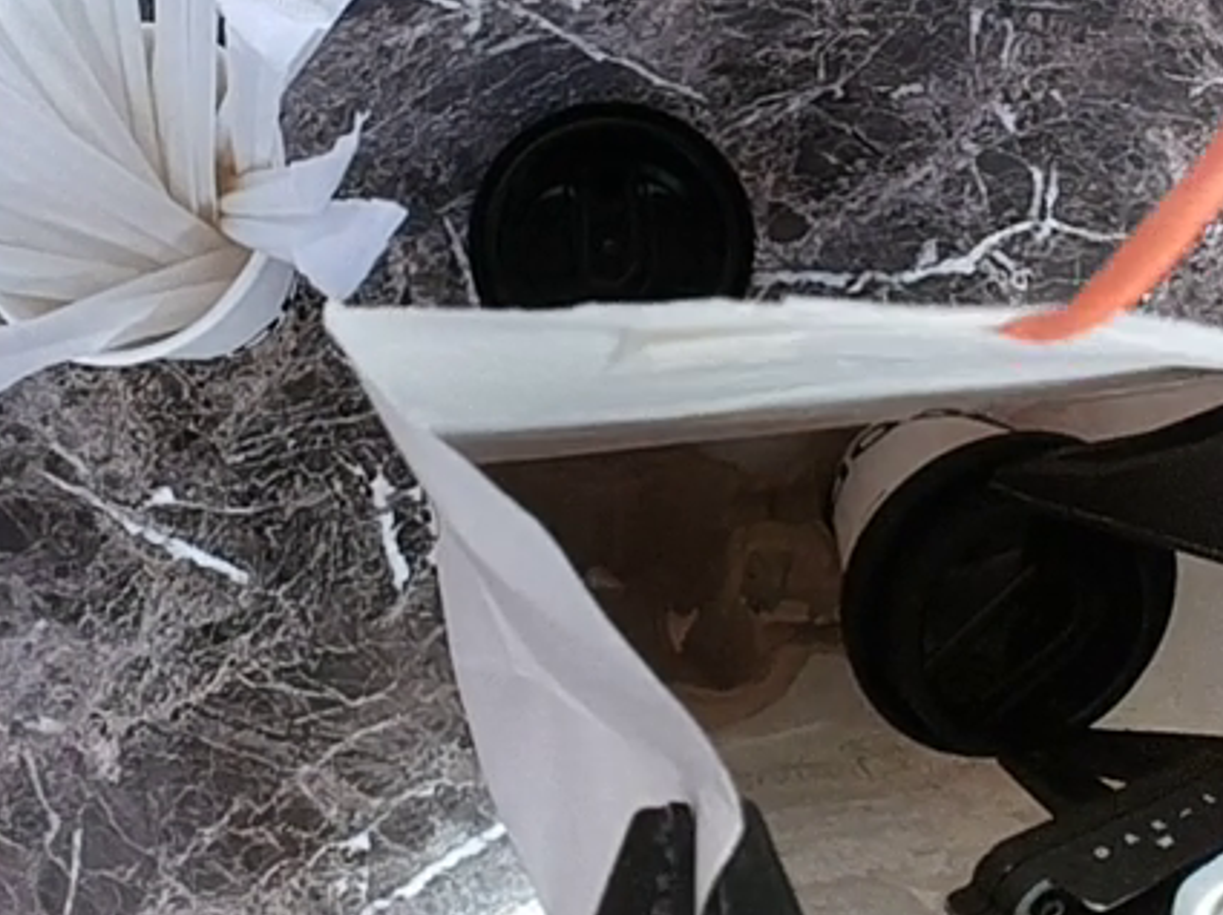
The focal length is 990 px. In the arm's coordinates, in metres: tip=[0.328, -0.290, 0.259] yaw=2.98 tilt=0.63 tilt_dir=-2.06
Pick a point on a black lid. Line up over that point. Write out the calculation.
Black lid: pixel (614, 202)
Spot straight below the gripper: (534, 601)
Error right in the image ~ 0.024 m
Error up in the image ~ 0.132 m
Image right, in the arm's axes = (cos(yaw), sin(yaw)) = (cos(2.98), sin(2.98)) = (-0.987, 0.161)
Image up, in the arm's axes = (-sin(yaw), cos(yaw)) = (-0.161, -0.987)
Move = error right * image right + error up * image up = 0.024 * (-0.987, 0.161) + 0.132 * (-0.161, -0.987) = (-0.045, -0.126) m
New position = tip + move = (0.328, -0.290) + (-0.045, -0.126) = (0.283, -0.416) m
Length of the move = sqrt((-0.045)**2 + (-0.126)**2) = 0.134 m
Lined up already (within 0.02 m)? 0.134 >= 0.02, so no
